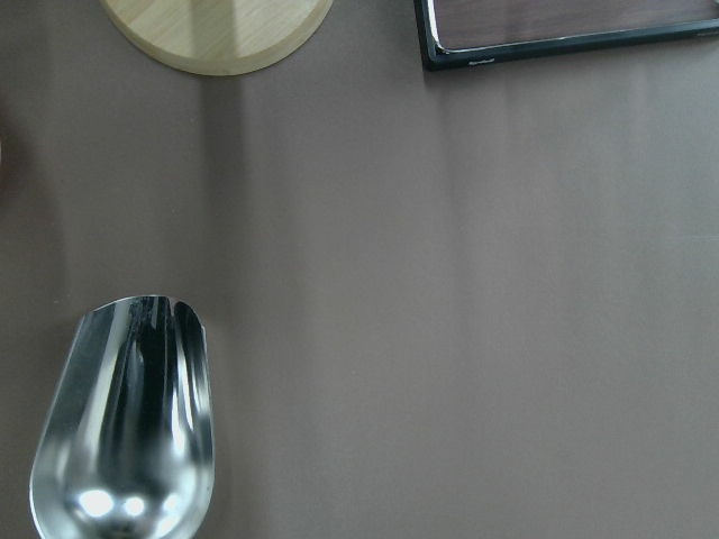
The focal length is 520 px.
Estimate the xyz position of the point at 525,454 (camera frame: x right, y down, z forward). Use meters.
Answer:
(0.104, 0.118, 0.329)

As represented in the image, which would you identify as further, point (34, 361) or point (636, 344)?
point (636, 344)

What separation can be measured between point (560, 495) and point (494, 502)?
4.2cm

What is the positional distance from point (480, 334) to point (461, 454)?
0.251ft

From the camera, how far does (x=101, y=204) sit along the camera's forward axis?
1.014 ft

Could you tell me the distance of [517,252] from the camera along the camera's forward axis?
0.324m

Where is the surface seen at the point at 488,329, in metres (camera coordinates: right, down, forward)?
(0.080, 0.039, 0.325)

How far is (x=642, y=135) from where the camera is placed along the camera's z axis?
1.070ft

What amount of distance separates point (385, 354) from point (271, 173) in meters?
0.131

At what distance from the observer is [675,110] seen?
32.7 cm

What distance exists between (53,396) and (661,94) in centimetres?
40.3

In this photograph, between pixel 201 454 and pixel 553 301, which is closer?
pixel 201 454

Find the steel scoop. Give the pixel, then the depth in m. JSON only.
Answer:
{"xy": [124, 428], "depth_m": 0.285}

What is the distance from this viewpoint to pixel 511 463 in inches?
12.92

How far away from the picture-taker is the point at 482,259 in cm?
32.3

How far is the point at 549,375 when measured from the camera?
328mm

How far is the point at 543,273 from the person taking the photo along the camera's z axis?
12.81 inches
